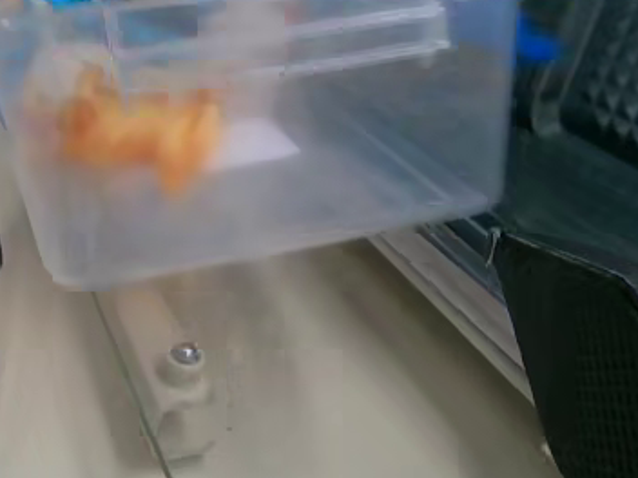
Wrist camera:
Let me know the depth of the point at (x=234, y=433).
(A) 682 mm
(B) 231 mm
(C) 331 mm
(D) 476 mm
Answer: B
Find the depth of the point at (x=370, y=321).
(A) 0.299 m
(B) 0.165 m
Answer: A
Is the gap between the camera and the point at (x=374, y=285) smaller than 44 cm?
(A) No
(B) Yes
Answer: B
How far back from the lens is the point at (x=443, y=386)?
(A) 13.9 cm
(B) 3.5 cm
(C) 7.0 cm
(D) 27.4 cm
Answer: D
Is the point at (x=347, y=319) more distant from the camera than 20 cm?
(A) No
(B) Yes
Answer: B
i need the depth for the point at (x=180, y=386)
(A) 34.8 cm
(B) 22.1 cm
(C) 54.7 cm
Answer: B
